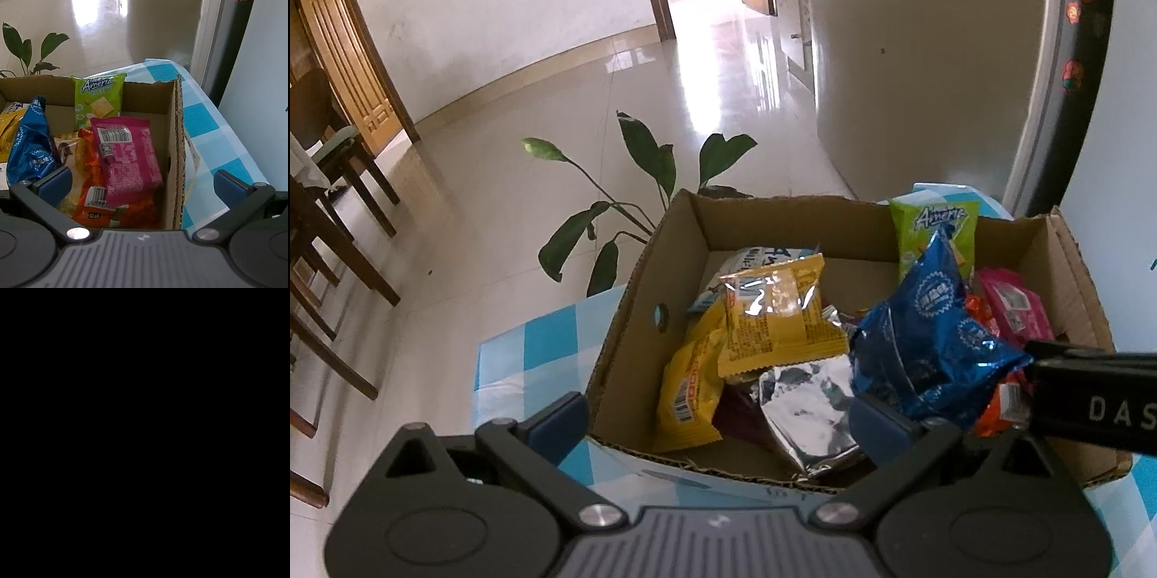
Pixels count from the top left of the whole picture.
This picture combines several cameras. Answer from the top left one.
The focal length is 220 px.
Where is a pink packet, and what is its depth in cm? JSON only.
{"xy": [127, 156], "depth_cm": 20.0}
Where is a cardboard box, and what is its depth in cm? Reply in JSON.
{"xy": [174, 153], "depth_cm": 20.0}
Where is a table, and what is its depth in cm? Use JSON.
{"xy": [210, 129], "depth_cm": 32.4}
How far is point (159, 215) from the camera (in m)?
0.208
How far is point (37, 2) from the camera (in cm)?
137.7
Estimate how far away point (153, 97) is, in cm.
27.4
